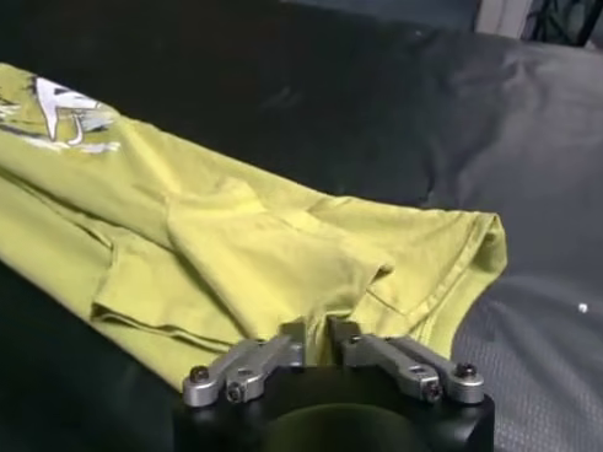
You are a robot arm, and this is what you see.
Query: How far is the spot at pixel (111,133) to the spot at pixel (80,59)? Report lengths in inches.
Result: 10.2 inches
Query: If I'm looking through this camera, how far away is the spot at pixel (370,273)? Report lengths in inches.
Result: 10.4 inches
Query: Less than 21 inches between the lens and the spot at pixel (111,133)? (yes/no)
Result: yes
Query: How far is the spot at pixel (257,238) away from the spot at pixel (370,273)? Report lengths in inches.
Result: 3.2 inches
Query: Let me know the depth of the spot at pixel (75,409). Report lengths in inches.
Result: 9.3 inches
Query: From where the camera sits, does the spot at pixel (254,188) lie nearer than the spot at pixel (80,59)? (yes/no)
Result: yes
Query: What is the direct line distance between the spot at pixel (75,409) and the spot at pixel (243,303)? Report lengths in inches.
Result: 4.6 inches
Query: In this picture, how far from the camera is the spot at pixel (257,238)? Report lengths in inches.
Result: 11.2 inches
